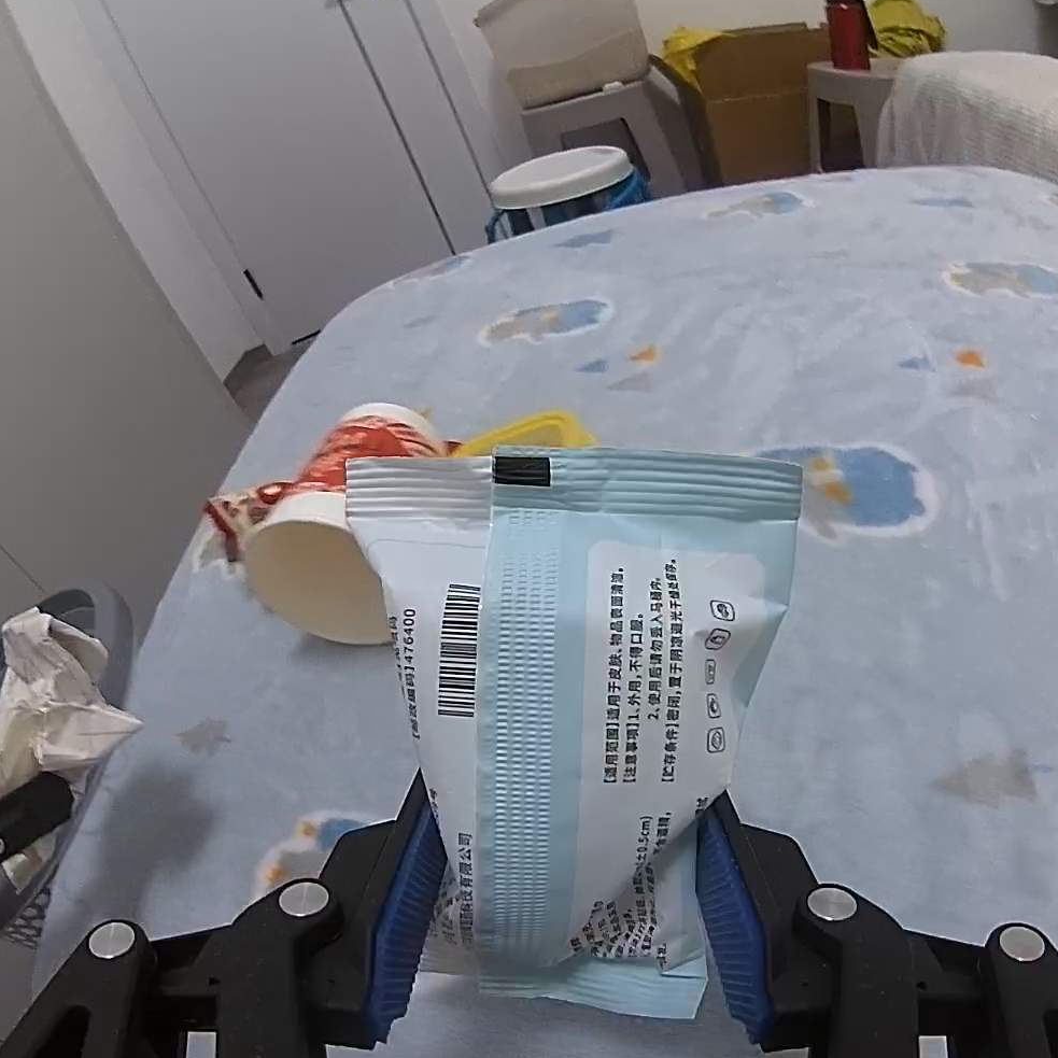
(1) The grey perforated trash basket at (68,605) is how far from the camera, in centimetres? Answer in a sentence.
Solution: The distance between the lens and the grey perforated trash basket at (68,605) is 37.7 centimetres.
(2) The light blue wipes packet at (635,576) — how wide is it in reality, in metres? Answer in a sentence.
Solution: The real width of the light blue wipes packet at (635,576) is roughly 0.040 metres.
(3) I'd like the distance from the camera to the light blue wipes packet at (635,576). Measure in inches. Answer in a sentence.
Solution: From the viewpoint of this photo, the light blue wipes packet at (635,576) is 3.8 inches away.
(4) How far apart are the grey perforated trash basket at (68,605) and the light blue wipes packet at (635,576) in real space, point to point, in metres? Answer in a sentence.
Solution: The grey perforated trash basket at (68,605) and the light blue wipes packet at (635,576) are 0.464 metres apart.
